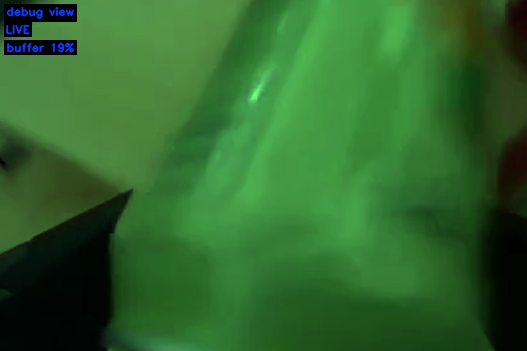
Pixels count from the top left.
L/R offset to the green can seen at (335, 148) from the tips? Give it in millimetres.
right by 5
